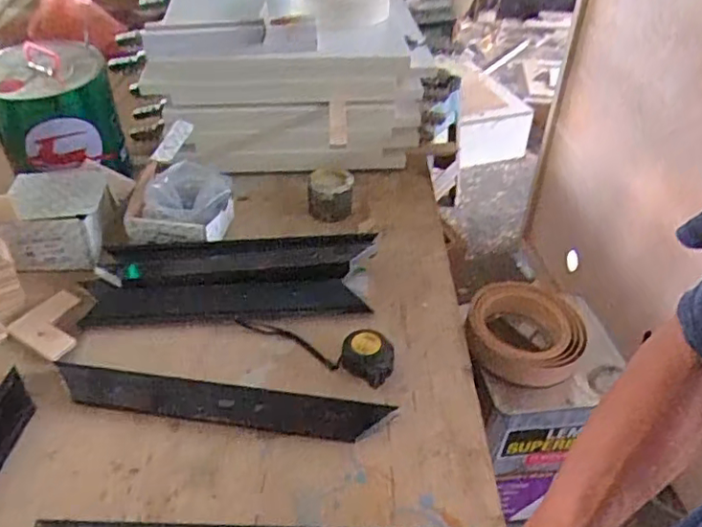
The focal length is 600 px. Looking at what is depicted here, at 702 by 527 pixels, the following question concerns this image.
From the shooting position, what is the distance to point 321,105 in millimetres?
994

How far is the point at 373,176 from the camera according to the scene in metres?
1.050

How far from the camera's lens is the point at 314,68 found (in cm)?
97.2

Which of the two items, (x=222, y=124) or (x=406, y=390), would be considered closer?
(x=406, y=390)

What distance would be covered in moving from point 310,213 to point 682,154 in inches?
31.57

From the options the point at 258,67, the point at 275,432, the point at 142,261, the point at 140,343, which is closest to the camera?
the point at 275,432

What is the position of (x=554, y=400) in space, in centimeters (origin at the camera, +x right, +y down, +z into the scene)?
(29.6, 19.9, 87.3)

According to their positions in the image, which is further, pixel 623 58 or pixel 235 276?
pixel 623 58

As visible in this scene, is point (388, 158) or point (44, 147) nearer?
point (44, 147)

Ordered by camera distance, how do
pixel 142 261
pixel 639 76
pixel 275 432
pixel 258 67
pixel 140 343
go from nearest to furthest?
pixel 275 432 → pixel 140 343 → pixel 142 261 → pixel 258 67 → pixel 639 76

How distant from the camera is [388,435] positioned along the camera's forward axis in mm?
651

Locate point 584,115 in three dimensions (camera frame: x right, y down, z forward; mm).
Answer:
(577, -366, 1504)

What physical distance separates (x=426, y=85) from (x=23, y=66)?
0.640 m

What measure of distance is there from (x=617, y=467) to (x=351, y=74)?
71.4cm

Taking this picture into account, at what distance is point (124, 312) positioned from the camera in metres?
0.771

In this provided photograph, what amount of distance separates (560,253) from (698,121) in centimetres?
57.5

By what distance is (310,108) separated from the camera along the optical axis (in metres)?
0.995

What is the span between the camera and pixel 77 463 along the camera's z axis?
2.018 ft

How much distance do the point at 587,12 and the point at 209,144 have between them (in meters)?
1.025

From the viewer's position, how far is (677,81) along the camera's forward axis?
1.241 m

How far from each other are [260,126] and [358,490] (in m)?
0.632

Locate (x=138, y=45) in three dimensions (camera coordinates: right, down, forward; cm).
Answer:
(-35.9, -36.7, 100.2)

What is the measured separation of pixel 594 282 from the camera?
1692mm
